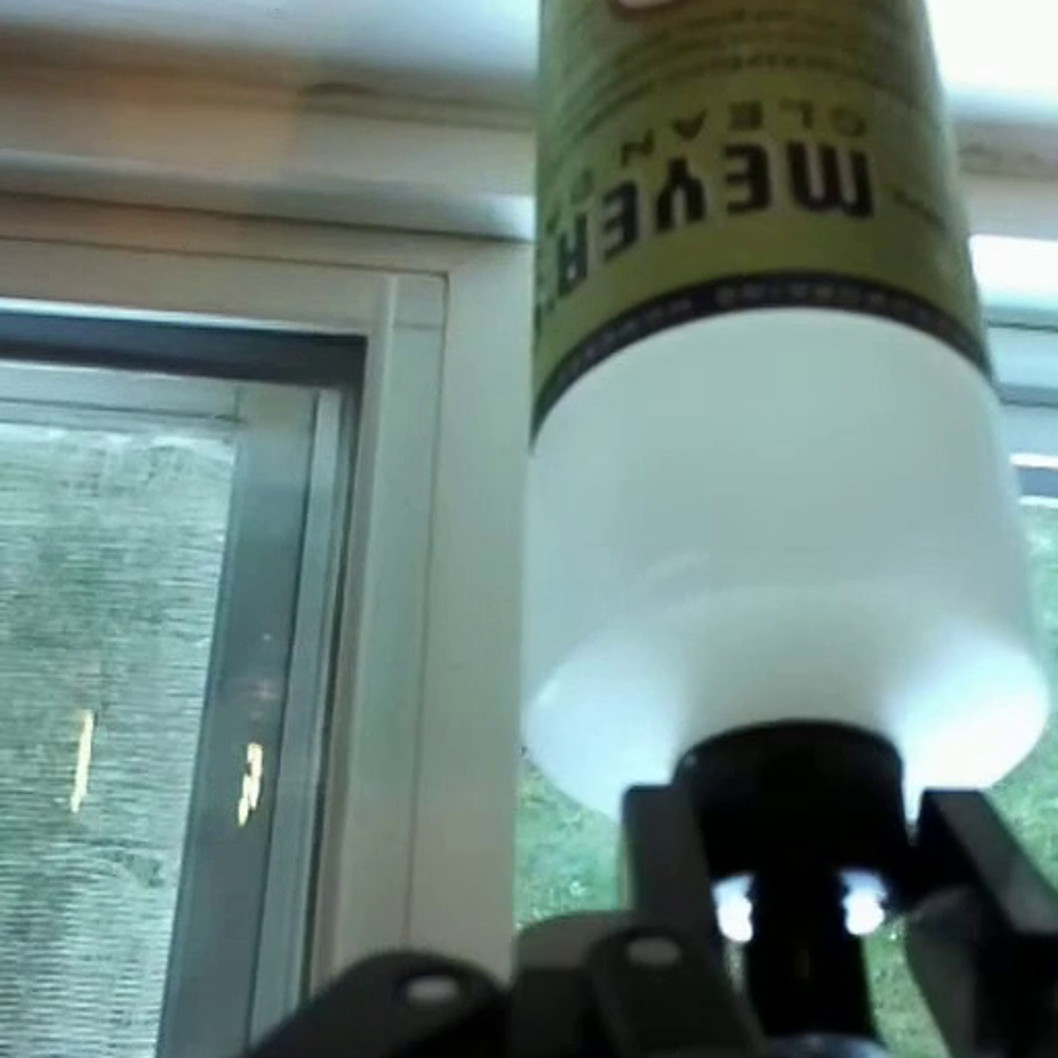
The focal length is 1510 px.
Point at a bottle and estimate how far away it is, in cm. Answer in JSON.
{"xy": [772, 566], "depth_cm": 15.6}
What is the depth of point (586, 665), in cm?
16.5
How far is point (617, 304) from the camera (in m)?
0.178
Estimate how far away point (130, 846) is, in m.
0.325
